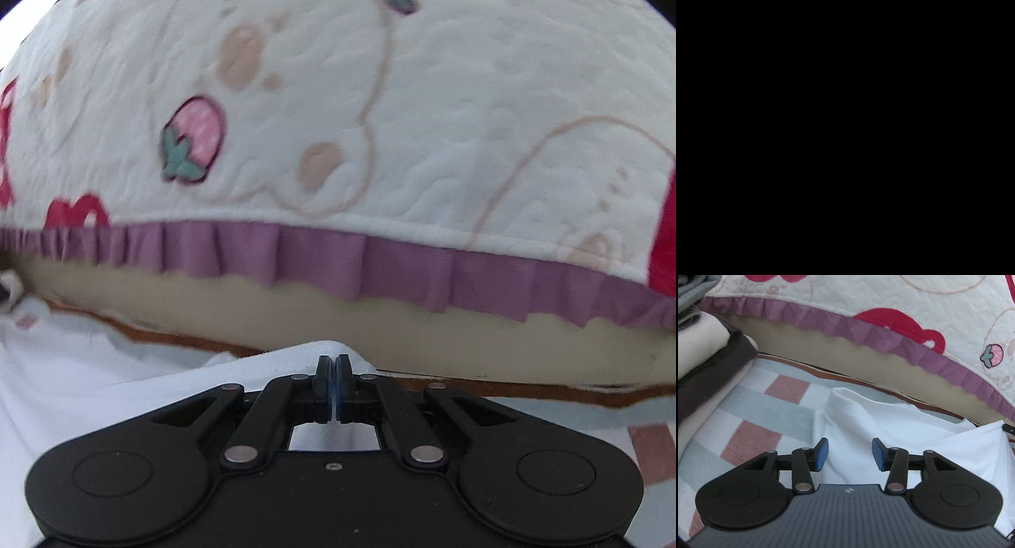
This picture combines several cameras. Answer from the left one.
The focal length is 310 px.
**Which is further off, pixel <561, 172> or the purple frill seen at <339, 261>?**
The purple frill seen at <339, 261>.

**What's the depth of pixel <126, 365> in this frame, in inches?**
10.1 in.

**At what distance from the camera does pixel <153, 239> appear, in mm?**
252 mm.

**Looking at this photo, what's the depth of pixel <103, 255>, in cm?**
29.0 cm.

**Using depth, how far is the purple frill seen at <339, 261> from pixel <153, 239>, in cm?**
17.3 cm.

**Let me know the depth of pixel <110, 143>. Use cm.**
21.5 cm.

